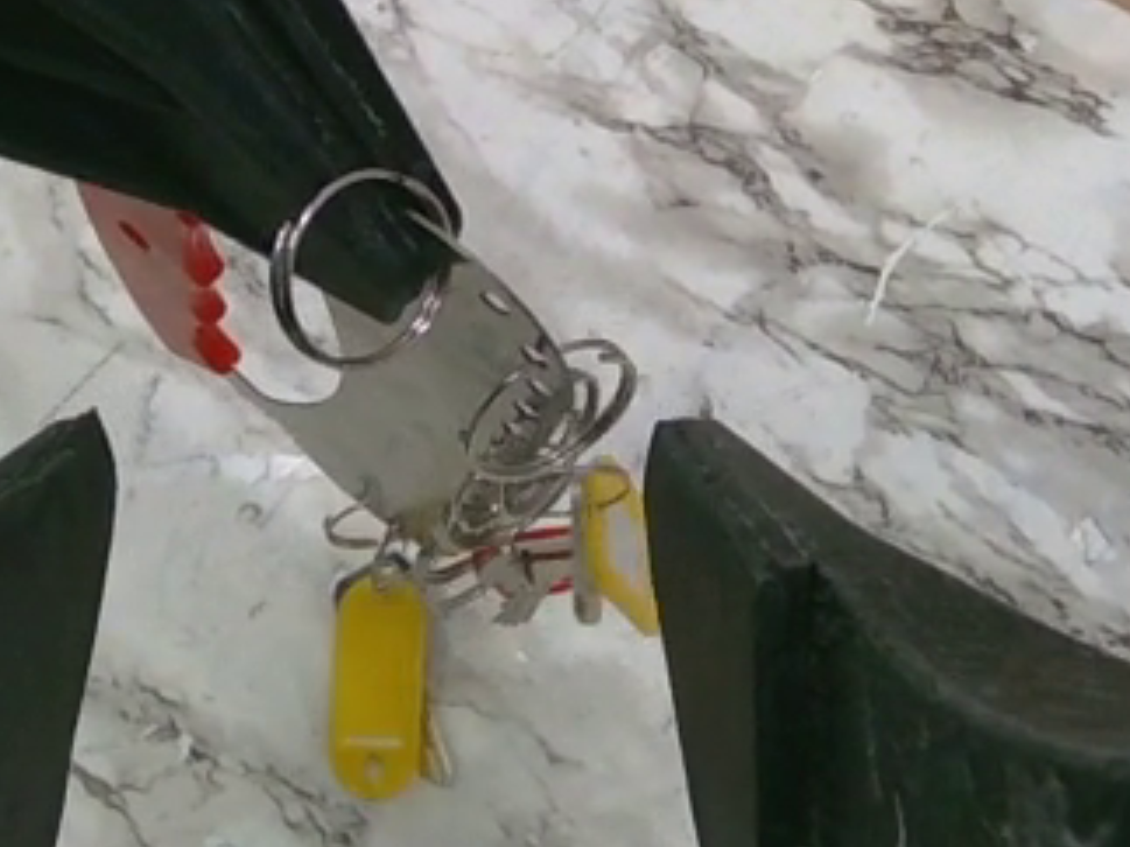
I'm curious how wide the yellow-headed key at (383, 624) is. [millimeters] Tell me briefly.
The yellow-headed key at (383, 624) is approximately 20 millimeters in width.

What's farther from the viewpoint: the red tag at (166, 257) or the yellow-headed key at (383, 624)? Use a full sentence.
Ranking the red tag at (166, 257) and the yellow-headed key at (383, 624) by depth, the farther comes out as the yellow-headed key.

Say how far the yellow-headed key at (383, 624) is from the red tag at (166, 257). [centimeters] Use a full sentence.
The yellow-headed key at (383, 624) and the red tag at (166, 257) are 11.8 centimeters apart.

